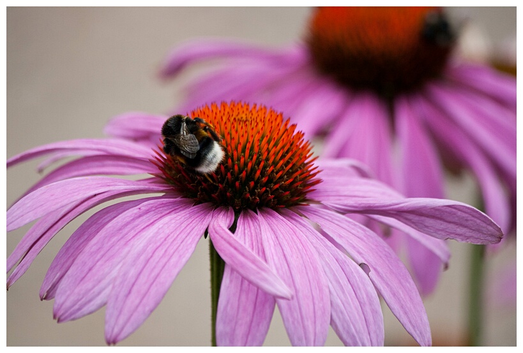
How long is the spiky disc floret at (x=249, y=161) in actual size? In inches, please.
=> about 1.3 inches
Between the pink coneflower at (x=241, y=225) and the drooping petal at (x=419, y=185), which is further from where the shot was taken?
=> the drooping petal
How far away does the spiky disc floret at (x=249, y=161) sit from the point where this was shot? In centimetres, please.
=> about 17.2 centimetres
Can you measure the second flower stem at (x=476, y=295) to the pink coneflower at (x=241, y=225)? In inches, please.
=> about 4.2 inches
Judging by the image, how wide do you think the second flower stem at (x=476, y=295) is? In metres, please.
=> about 0.004 metres
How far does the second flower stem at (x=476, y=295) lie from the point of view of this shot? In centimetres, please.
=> about 24.4 centimetres
